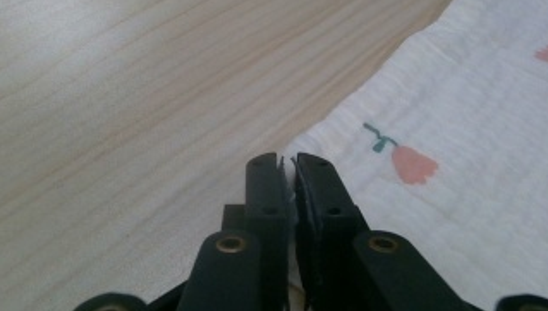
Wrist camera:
the surface at x=512, y=225 depth estimate: 12.8 centimetres
estimated 3D distance, the surface at x=95, y=57 to the cloth seen at x=488, y=143: 15.2 centimetres
camera depth of the cloth seen at x=488, y=143: 14.6 centimetres
camera range to the surface at x=380, y=57: 16.2 centimetres
the surface at x=323, y=36–the surface at x=366, y=162 distance: 6.4 centimetres
closer to viewer the surface at x=366, y=162 vs the surface at x=323, y=36: The surface at x=366, y=162
